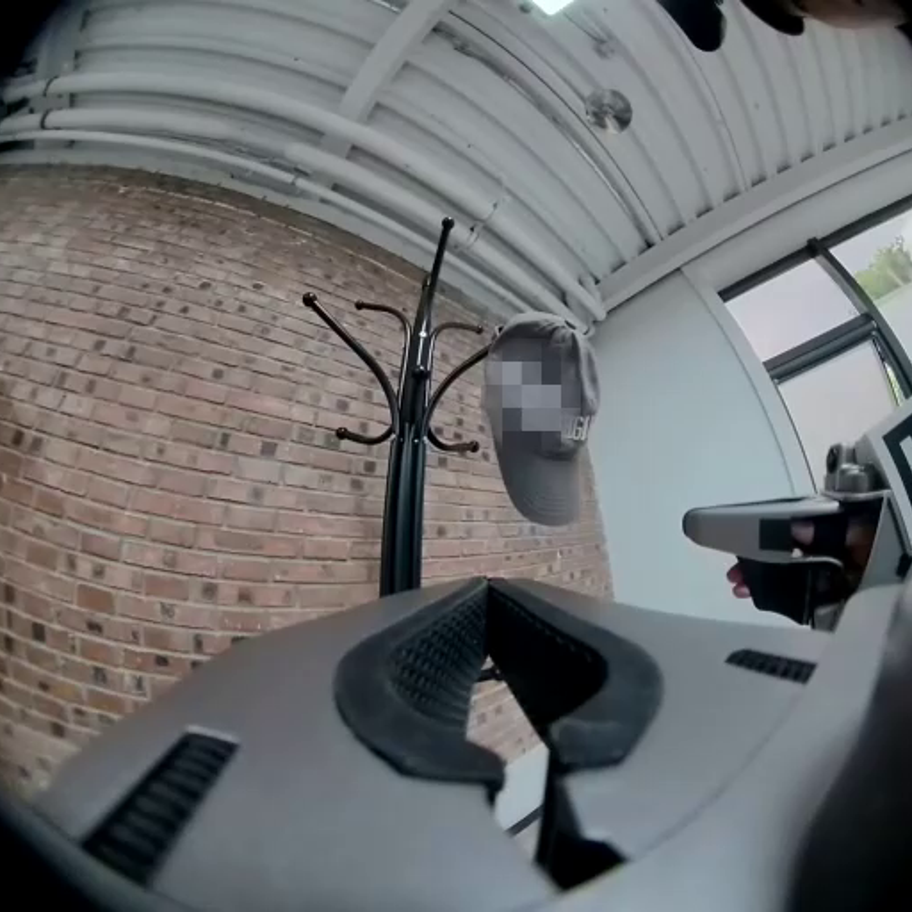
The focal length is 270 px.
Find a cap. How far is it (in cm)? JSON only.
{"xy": [542, 437], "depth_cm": 27.7}
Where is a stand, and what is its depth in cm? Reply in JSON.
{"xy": [408, 465], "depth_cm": 35.8}
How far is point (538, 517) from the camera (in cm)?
29.1
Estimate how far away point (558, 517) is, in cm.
29.4
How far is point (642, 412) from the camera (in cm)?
144.8
